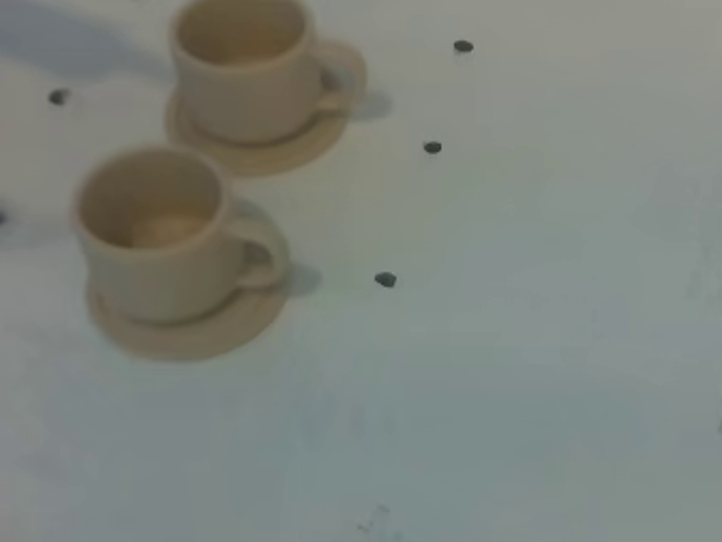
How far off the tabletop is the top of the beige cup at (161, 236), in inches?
It reaches 1.8 inches.
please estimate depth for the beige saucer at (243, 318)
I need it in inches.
18.3 inches or so.
